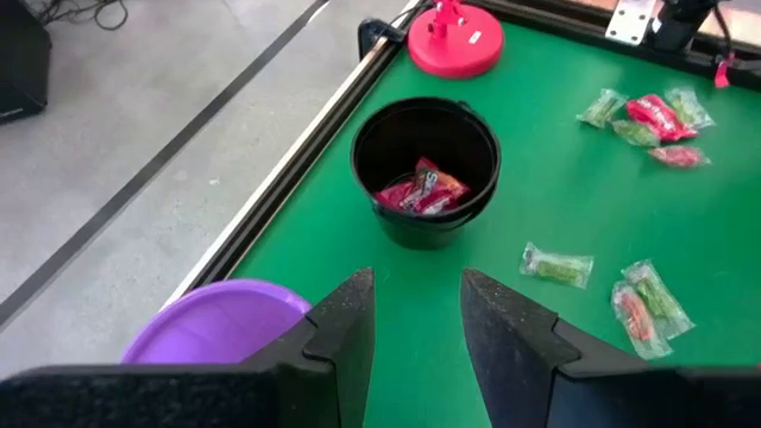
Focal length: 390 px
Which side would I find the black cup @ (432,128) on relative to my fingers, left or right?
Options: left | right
right
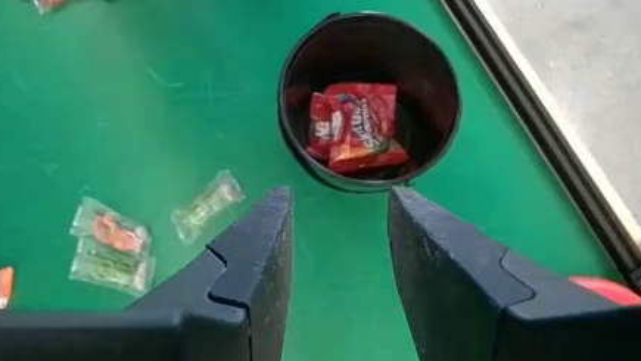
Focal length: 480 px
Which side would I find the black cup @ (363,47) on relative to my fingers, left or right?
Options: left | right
right
